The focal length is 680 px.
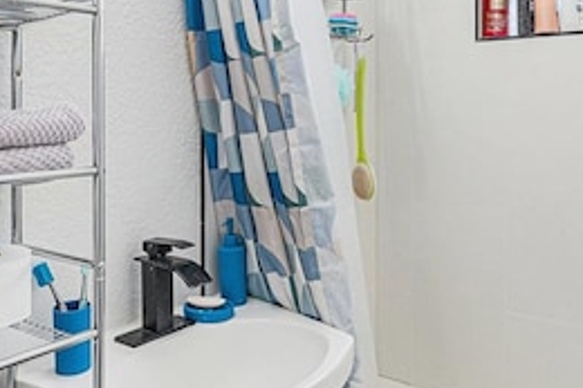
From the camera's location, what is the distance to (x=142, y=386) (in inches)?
49.4

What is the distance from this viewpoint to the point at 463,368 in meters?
2.02

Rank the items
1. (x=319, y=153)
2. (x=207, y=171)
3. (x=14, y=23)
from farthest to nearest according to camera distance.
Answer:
(x=207, y=171), (x=319, y=153), (x=14, y=23)

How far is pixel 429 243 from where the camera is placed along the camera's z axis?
2073 millimetres

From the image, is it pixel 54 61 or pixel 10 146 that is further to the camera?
pixel 54 61

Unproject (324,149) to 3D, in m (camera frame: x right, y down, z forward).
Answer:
(0.06, -0.09, 1.31)

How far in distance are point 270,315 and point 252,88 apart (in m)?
0.48

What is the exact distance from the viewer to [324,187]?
4.35ft

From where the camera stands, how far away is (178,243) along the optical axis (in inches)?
51.4

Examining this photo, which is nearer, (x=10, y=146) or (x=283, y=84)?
(x=10, y=146)

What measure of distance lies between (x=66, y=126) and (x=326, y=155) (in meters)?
0.53

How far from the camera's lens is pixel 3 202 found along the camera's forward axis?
1.16 metres

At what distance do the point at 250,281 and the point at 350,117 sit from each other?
70 cm

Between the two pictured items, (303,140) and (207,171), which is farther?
(207,171)

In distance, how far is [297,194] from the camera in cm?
137

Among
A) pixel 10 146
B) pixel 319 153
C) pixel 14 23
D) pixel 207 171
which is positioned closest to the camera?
pixel 10 146

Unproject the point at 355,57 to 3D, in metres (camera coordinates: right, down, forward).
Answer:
(0.19, -0.41, 2.06)

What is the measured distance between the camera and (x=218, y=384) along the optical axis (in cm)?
136

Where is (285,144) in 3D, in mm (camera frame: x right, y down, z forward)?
(-11, -98, 1360)

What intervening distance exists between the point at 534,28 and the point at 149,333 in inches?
51.1

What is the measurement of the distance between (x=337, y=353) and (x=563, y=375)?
3.06 feet

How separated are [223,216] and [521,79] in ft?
3.04

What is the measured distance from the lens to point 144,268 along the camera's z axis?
4.38 feet
